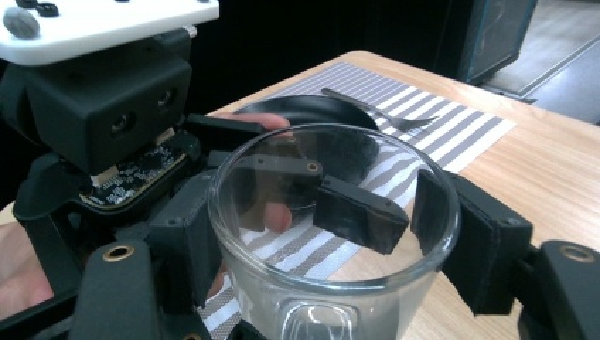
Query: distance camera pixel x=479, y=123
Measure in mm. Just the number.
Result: 373
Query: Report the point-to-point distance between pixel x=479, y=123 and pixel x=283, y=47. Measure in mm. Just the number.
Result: 1026
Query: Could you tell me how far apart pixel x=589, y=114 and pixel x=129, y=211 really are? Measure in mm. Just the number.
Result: 1885
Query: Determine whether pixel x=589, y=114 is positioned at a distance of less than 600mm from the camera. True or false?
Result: False.
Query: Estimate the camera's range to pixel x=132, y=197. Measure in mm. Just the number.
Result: 111
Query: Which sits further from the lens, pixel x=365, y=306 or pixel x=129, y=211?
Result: pixel x=129, y=211
